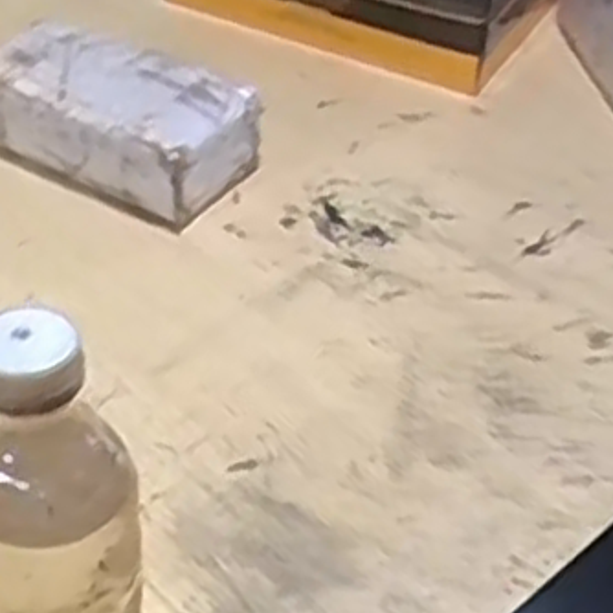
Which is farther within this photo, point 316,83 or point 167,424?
point 316,83

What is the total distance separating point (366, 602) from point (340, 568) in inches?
0.96

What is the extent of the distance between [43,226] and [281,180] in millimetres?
181

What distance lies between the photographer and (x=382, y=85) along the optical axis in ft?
3.321

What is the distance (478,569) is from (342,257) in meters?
0.272

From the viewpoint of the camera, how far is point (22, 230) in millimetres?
838

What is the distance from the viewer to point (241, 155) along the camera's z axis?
0.873 m

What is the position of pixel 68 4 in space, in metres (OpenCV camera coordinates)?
(-0.222, -0.282, 1.100)

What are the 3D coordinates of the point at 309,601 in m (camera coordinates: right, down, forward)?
(0.001, 0.147, 0.600)

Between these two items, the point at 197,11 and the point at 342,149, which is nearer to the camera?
the point at 342,149

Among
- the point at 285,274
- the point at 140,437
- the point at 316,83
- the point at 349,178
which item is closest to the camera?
the point at 140,437

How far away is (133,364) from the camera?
2.394ft

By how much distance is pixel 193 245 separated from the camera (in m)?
0.829

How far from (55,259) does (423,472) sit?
306mm

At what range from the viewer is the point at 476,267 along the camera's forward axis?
2.687 feet

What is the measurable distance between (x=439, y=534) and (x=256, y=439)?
118 millimetres

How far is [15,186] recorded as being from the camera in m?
0.877

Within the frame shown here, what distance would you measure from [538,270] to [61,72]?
37.7 cm

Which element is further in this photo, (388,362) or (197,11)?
(197,11)

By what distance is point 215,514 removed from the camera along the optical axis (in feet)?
2.093

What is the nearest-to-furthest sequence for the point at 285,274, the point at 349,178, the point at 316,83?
the point at 285,274 < the point at 349,178 < the point at 316,83

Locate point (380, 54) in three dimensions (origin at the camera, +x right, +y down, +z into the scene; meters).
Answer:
(0.064, -0.217, 1.026)

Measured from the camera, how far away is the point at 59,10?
43.22 inches
